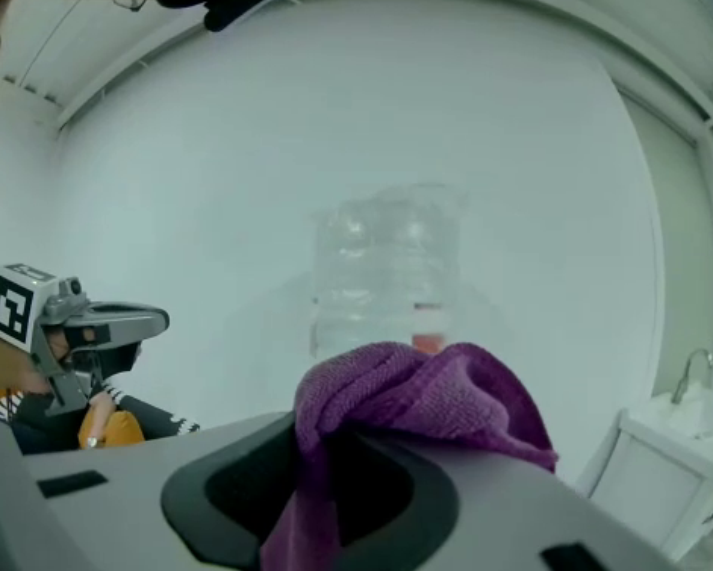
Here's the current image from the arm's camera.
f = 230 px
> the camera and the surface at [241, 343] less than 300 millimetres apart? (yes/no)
No
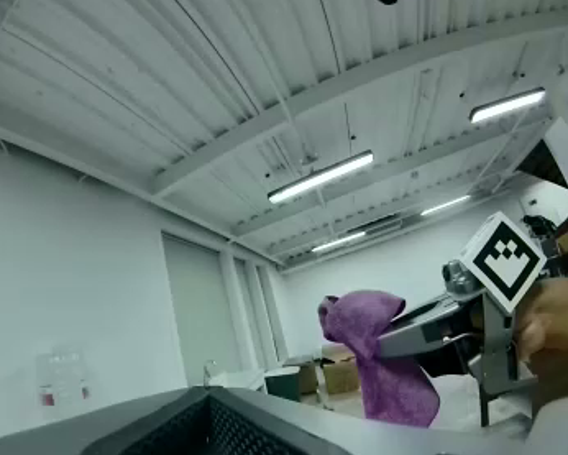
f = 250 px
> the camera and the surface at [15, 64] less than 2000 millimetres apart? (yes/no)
Yes
